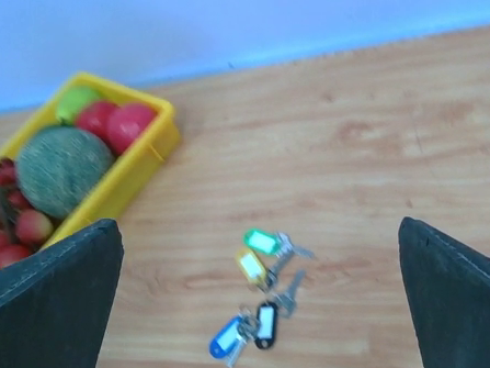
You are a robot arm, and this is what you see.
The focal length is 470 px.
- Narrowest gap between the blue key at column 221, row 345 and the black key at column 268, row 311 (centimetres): 1.9 cm
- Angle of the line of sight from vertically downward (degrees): 41°
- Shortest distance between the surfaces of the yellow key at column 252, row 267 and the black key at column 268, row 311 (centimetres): 2.3 cm
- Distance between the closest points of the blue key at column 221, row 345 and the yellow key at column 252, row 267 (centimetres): 3.8 cm
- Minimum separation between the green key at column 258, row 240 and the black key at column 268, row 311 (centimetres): 5.4 cm
